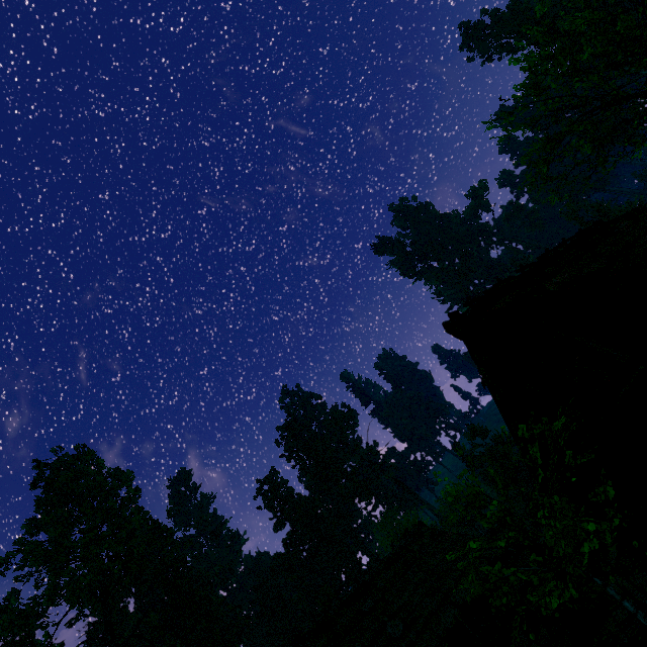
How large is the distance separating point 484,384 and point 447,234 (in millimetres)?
75825

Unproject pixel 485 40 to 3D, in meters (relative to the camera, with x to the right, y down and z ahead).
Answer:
(32.82, -57.16, 65.44)

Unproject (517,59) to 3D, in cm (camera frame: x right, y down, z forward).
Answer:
(1198, -1636, 2002)

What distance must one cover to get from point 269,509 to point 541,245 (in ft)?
257

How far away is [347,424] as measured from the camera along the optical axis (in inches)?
2753

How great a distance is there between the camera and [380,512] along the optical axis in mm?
69562

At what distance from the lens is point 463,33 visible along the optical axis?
217 feet

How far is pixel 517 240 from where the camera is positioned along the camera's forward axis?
7494cm

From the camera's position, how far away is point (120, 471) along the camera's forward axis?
51562mm

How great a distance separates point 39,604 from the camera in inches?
1443

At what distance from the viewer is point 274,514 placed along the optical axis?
2346 inches

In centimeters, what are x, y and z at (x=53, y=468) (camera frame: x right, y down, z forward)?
(-4258, 2284, 5094)

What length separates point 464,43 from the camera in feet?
225

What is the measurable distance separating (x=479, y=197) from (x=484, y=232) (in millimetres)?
8207

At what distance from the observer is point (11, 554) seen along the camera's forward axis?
1476 inches

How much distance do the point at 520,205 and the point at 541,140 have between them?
2630 inches

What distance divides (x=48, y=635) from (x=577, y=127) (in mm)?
61749
